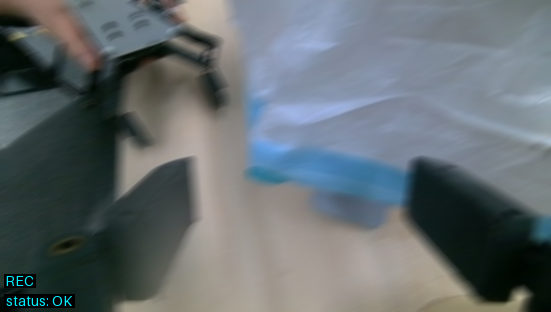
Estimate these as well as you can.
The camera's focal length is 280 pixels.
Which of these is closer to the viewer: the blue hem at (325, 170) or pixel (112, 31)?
The blue hem at (325, 170)

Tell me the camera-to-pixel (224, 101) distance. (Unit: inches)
12.2 in

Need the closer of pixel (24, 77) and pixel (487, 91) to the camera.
Pixel (487, 91)

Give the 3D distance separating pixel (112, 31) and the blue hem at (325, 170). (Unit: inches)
7.9 in

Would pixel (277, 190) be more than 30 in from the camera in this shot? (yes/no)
No

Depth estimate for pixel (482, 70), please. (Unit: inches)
3.2 in

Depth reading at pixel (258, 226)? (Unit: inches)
10.8 in

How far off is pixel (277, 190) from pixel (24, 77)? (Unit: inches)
53.4 in

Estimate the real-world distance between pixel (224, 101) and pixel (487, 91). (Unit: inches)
10.3 in

